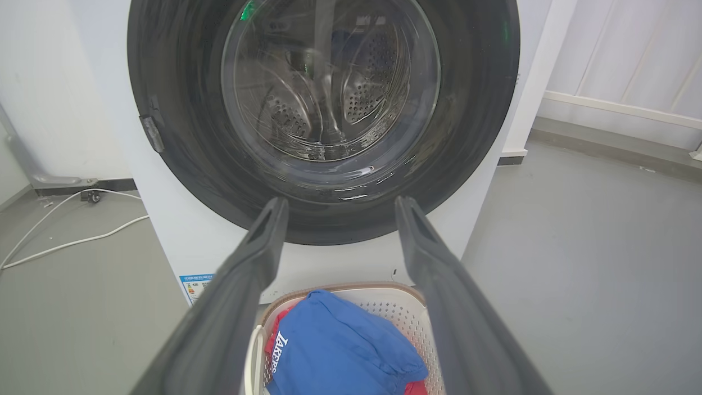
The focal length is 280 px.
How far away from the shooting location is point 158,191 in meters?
0.415

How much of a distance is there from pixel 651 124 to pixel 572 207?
0.945 meters

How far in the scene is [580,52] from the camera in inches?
57.06

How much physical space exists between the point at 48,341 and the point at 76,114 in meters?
0.692

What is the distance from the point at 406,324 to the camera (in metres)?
0.540

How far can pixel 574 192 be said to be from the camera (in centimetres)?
111.1

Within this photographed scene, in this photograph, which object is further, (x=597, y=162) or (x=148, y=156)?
(x=597, y=162)

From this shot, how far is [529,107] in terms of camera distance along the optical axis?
1173 mm

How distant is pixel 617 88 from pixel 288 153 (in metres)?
1.864

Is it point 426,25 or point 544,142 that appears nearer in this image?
point 426,25

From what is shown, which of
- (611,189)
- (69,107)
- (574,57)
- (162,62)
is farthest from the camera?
(574,57)

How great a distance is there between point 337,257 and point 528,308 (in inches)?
19.39

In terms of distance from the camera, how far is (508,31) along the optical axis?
0.328 m

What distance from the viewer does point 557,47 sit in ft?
3.416

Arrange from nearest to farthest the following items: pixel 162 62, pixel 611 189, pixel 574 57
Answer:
pixel 162 62
pixel 611 189
pixel 574 57

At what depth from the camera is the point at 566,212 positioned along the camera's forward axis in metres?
0.998

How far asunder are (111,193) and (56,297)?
48.0cm

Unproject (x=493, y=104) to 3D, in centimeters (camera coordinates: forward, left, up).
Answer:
(38.4, -19.8, 13.0)

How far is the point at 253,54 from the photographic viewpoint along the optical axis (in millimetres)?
363

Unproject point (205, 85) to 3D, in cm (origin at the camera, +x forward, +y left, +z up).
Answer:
(34.7, 19.0, 14.6)

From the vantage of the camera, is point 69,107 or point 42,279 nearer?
point 42,279

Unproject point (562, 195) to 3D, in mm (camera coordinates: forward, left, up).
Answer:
(1089, -832, 8)

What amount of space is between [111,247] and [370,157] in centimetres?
82.0
